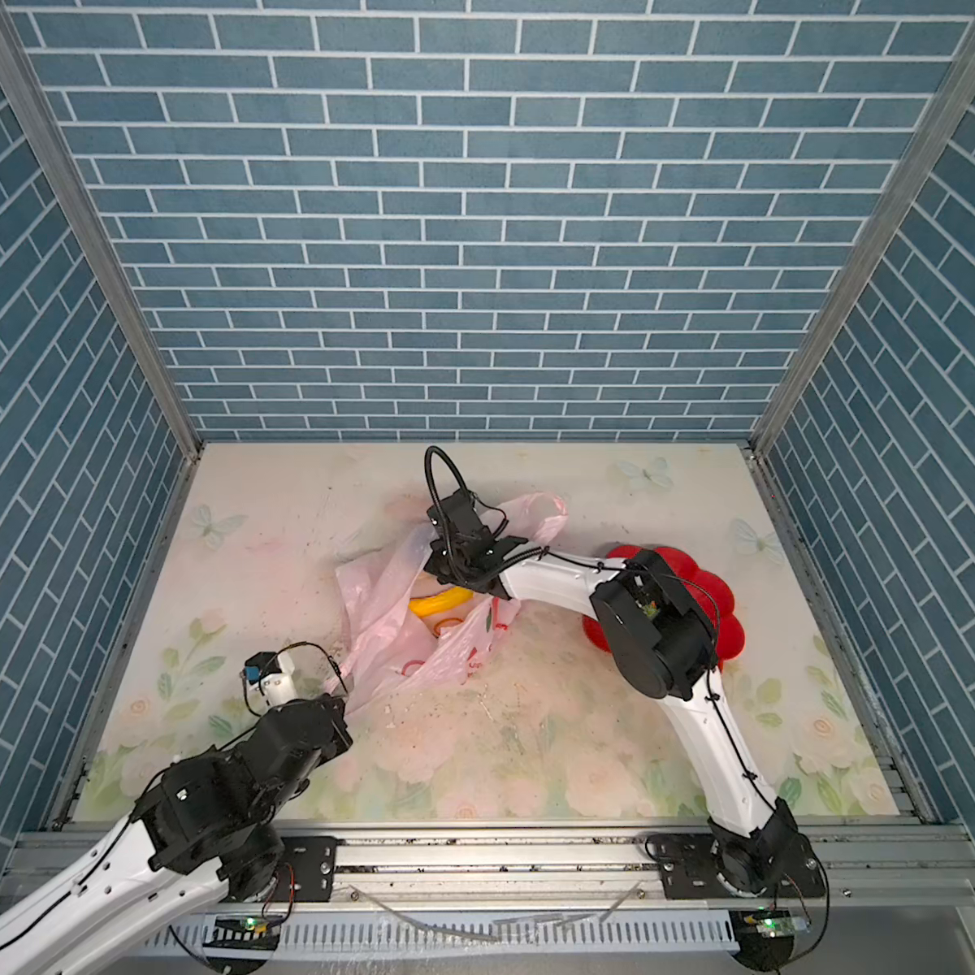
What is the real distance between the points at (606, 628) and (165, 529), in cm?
90.8
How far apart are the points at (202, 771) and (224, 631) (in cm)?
43.2
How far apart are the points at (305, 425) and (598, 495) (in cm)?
61.4
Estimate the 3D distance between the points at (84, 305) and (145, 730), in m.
0.646
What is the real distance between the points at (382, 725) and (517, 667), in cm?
22.2
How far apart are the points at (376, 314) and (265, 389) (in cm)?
28.7
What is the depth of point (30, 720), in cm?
79.3
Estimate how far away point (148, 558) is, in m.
1.113
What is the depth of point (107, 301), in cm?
98.2
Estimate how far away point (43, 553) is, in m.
0.818
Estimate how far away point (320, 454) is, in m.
1.223
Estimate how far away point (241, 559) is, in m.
1.062
